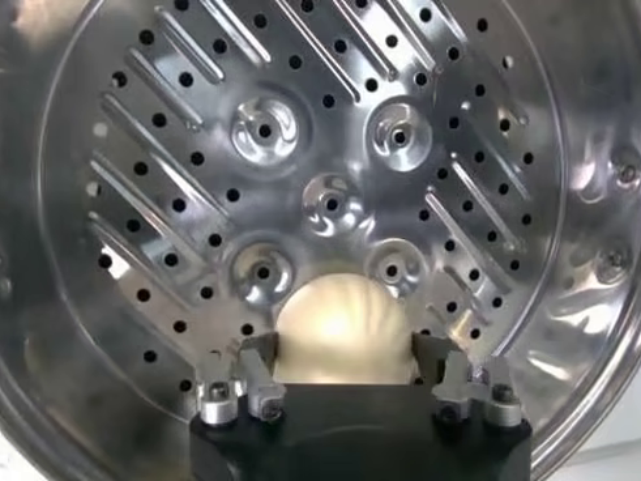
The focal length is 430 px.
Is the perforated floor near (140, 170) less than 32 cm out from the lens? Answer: yes
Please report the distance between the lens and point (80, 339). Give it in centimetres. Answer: 19.6 cm
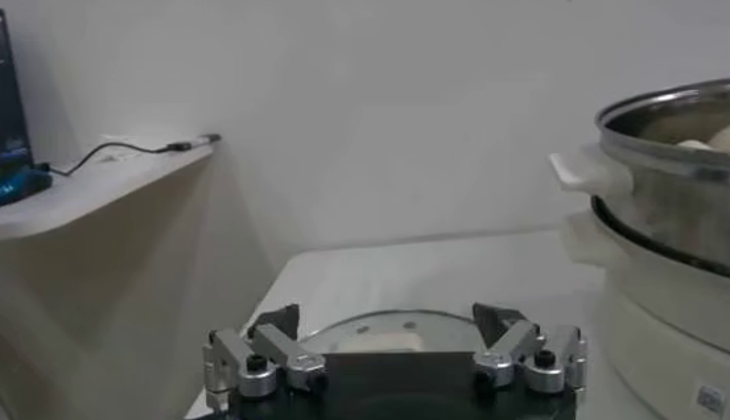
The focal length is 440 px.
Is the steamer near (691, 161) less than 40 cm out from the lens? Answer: yes
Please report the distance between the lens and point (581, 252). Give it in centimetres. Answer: 33.0 cm
